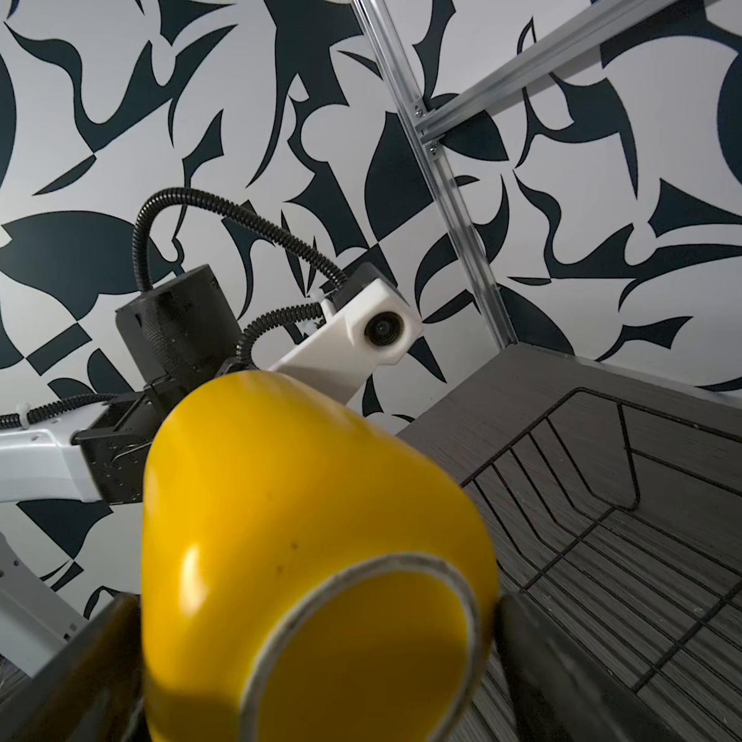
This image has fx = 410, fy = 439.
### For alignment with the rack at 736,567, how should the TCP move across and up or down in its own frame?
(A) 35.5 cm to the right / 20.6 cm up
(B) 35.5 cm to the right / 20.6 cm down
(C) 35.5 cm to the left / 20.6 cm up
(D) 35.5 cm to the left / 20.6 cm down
(B) 35.5 cm to the right / 20.6 cm down

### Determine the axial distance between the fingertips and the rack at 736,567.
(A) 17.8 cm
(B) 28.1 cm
(A) 17.8 cm

